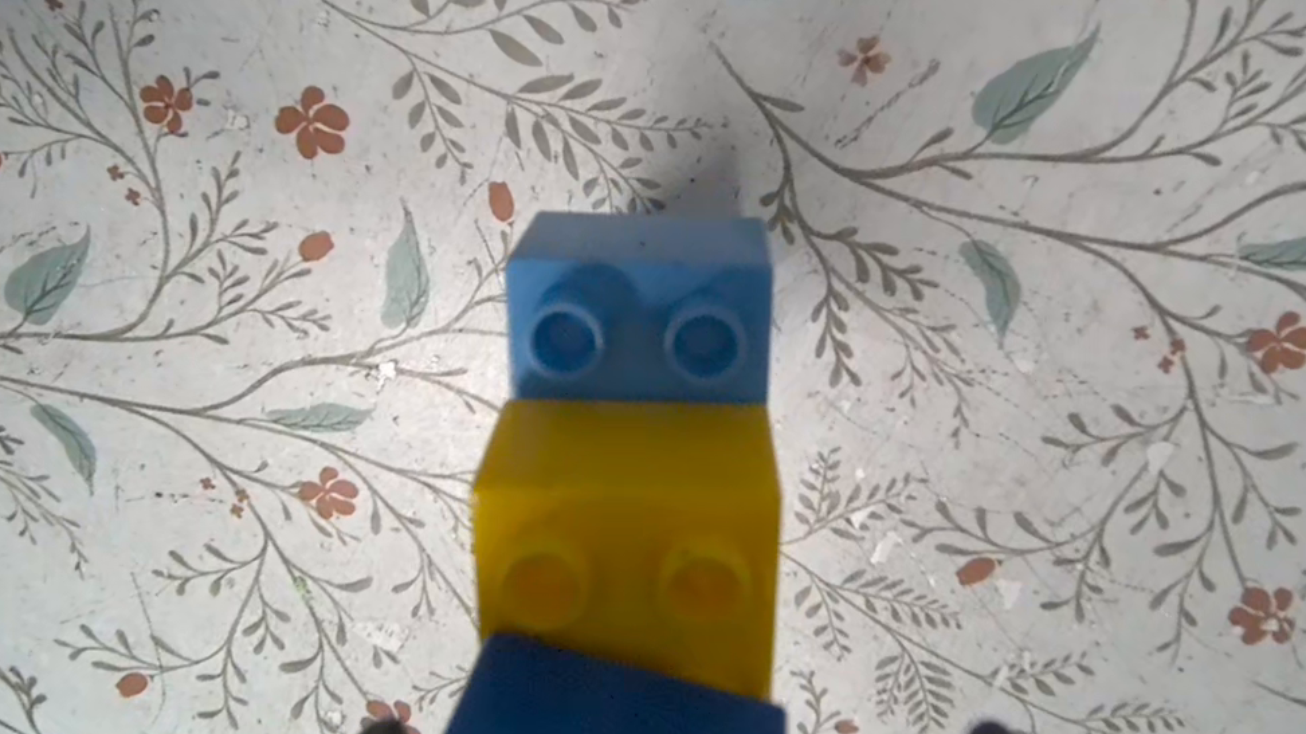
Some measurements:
The yellow brick near (619, 494): how wide?
3.0 centimetres.

